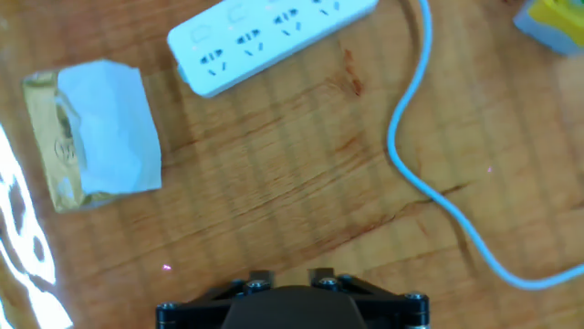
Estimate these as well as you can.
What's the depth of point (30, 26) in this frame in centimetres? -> 46.1 cm.
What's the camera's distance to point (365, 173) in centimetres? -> 44.4 cm.
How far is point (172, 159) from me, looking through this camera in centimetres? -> 45.9 cm.
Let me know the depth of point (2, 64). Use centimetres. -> 46.5 cm.
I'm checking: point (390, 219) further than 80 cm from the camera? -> No.
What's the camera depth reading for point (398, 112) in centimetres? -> 42.7 cm.
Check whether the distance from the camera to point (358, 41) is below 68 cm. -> Yes.
